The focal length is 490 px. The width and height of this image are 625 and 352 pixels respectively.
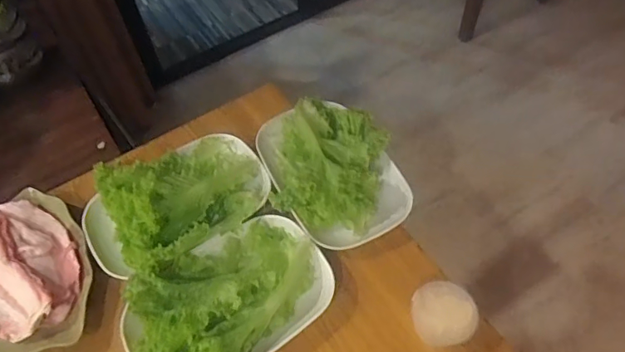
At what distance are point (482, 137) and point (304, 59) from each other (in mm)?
651

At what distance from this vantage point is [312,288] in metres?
0.554

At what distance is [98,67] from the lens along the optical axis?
4.248 ft

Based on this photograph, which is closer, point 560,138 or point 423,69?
point 560,138

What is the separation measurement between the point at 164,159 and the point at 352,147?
0.788 feet

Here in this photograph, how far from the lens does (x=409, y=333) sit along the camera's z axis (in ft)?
1.778

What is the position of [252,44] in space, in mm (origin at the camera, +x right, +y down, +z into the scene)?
(-205, -448, 1664)

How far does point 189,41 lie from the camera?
1.799 metres

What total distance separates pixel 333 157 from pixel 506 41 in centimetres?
152.5

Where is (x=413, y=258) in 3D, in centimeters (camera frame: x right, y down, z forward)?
(12.2, 10.0, 58.9)

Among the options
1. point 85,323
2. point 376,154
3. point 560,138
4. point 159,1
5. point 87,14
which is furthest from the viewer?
point 159,1

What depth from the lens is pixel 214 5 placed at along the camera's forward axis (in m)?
1.856

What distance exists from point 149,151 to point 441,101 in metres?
1.303

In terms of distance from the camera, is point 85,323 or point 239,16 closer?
point 85,323

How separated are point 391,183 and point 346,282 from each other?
14.1 cm

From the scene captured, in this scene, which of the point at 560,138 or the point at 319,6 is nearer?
the point at 560,138

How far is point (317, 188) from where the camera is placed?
55.5 cm

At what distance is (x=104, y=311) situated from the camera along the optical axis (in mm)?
552

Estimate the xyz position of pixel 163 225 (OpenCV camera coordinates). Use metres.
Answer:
(-0.169, 0.056, 0.554)

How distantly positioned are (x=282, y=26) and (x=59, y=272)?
137.0 cm

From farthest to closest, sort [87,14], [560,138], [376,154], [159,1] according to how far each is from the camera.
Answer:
[159,1] > [560,138] > [87,14] > [376,154]

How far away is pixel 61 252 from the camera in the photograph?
22.36 inches

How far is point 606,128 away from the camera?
163.8 centimetres
